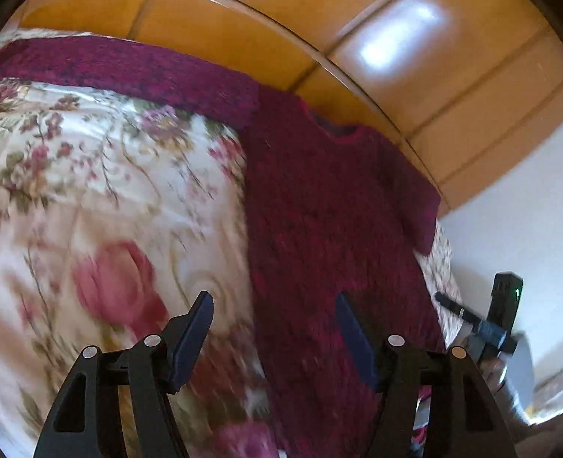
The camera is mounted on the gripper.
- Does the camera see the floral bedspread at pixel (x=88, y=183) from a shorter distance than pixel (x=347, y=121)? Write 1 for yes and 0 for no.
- 1
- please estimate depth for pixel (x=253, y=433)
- It's roughly 0.105 m from the lens.
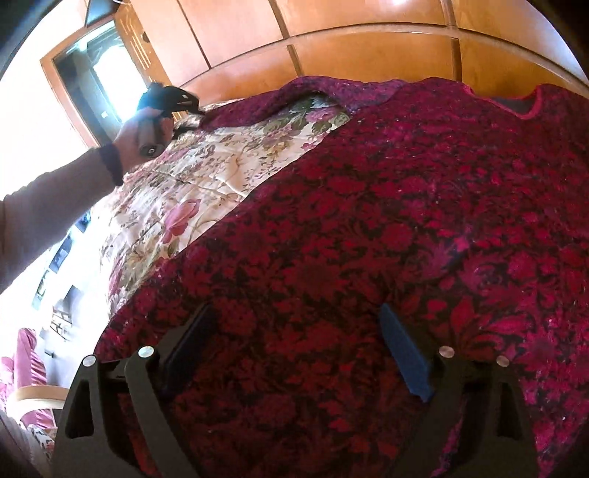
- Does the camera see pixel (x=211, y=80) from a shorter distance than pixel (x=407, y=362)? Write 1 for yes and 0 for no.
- 0
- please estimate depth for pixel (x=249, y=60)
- It's roughly 0.483 m from the lens.
